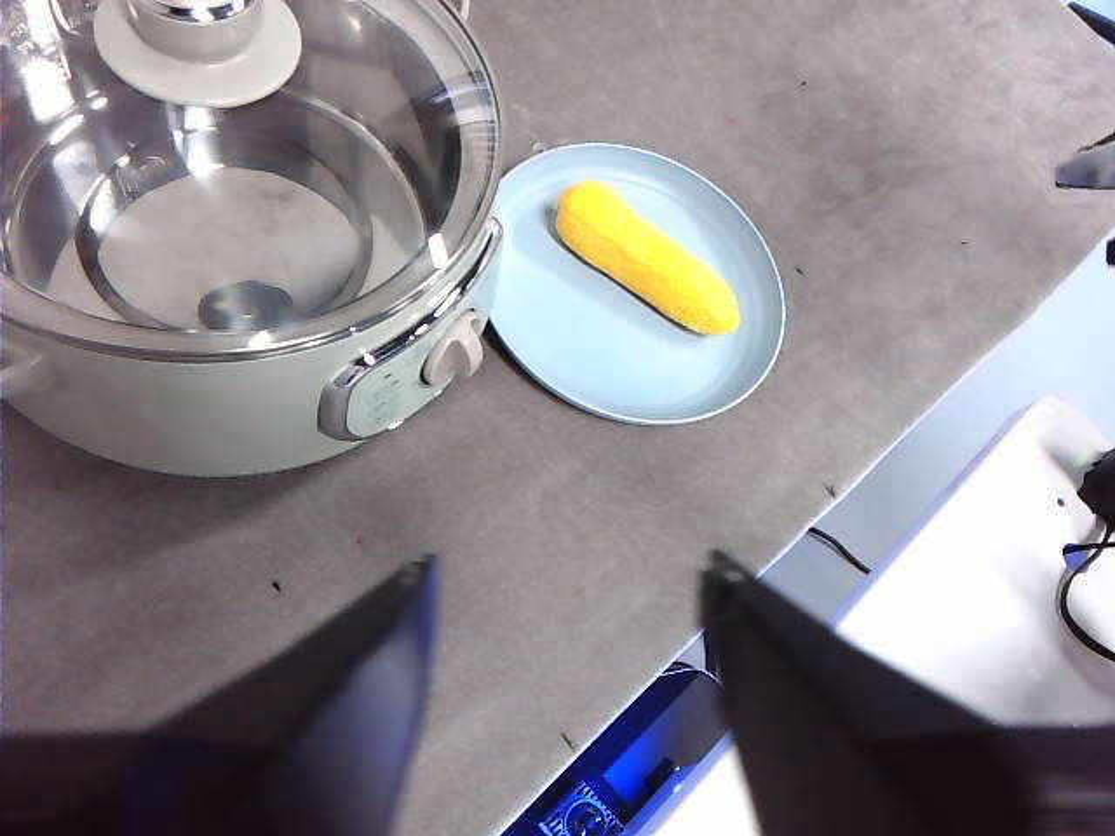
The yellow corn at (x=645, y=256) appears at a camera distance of 0.48 m.
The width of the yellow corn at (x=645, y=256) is 0.04 m.
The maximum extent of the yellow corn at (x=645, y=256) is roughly 0.14 m.
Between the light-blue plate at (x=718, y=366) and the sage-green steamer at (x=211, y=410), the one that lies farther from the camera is the light-blue plate.
